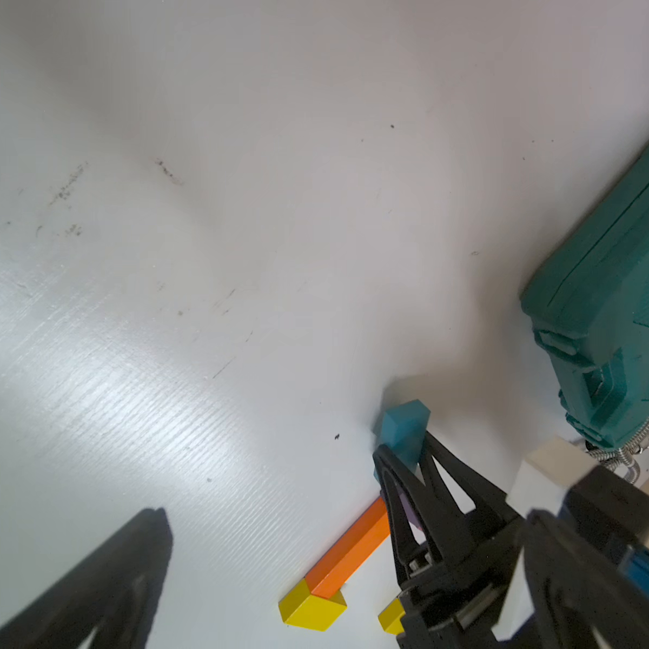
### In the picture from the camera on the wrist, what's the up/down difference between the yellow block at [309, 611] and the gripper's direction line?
Down by 245 millimeters

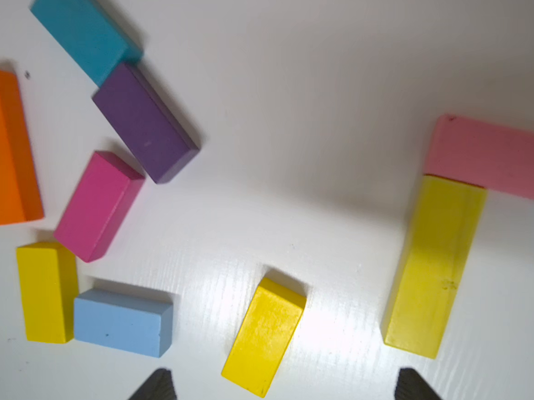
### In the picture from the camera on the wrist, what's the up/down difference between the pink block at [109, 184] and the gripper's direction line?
Up by 22 millimeters

